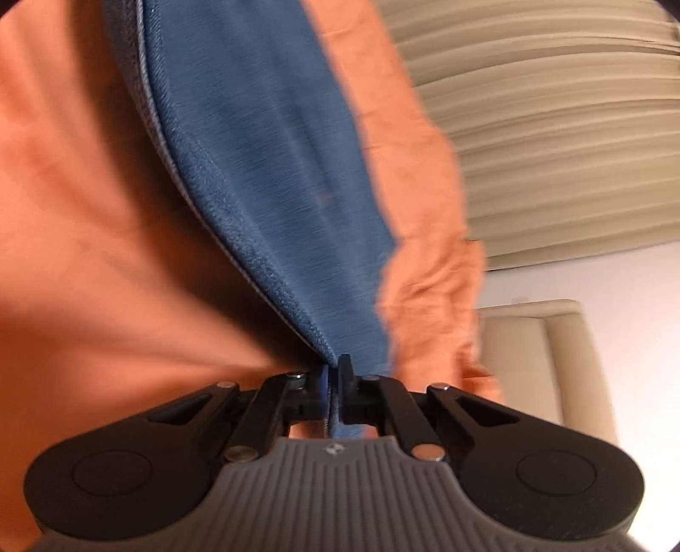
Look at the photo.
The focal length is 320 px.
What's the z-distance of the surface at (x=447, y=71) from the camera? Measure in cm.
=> Around 116.4 cm.
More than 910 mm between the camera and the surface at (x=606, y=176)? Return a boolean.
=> True
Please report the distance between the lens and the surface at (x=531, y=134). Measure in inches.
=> Close to 47.9 in.
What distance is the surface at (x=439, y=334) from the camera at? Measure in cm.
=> Close to 38.8 cm.
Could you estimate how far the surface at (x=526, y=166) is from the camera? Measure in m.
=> I'd say 1.323 m.
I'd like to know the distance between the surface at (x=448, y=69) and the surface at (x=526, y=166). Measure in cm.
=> Around 61.5 cm, point to point.
